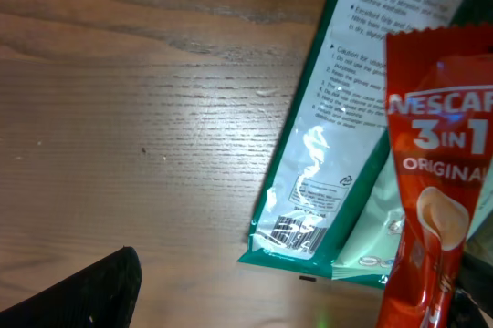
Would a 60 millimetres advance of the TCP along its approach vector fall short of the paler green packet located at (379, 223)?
yep
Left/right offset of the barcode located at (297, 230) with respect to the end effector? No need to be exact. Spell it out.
twelve millimetres right
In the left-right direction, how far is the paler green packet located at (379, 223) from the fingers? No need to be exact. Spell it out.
fifty-nine millimetres right
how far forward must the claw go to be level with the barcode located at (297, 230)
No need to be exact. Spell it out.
one hundred five millimetres
